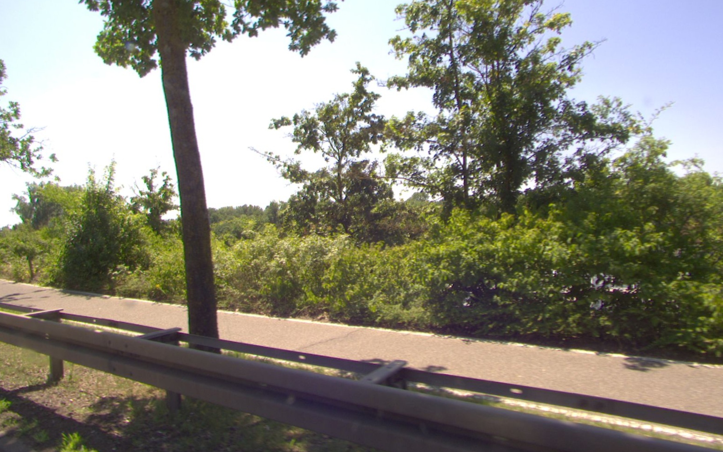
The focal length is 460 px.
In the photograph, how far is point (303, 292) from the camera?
7.93m

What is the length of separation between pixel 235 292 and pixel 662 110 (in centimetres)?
724

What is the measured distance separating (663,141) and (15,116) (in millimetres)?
15856

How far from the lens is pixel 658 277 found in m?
5.05

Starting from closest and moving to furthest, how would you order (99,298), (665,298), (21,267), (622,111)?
1. (665,298)
2. (622,111)
3. (99,298)
4. (21,267)

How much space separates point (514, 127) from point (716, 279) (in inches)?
155

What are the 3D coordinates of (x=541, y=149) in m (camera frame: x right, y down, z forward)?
(3.27, -1.33, 8.32)

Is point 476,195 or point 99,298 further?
point 99,298

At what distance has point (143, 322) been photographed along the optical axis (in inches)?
296

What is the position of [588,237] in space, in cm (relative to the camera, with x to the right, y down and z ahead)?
(268, 13, 539)

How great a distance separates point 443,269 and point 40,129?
11871 millimetres

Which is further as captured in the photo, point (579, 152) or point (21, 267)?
point (21, 267)

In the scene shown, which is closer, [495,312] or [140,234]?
[495,312]

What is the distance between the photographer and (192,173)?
13.7 feet

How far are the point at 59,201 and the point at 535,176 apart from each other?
17005mm

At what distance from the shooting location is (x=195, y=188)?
13.8 ft

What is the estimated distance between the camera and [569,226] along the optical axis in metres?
5.94

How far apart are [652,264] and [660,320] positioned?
0.65 m

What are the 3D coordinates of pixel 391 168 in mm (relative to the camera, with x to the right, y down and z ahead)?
(597, -1074, 8988)

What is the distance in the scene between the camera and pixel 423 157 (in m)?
9.23

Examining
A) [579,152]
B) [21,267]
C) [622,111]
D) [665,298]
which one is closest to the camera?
[665,298]

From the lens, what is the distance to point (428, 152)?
8.84m

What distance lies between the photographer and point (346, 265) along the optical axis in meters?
7.47
